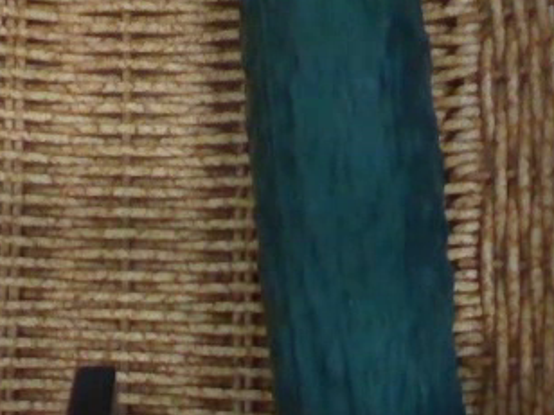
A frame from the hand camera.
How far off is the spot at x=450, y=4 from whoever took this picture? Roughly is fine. 26 centimeters.
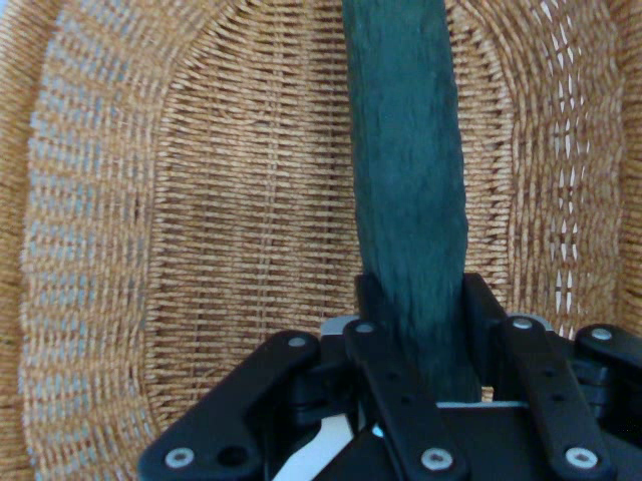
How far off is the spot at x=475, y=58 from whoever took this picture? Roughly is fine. 27 centimeters.
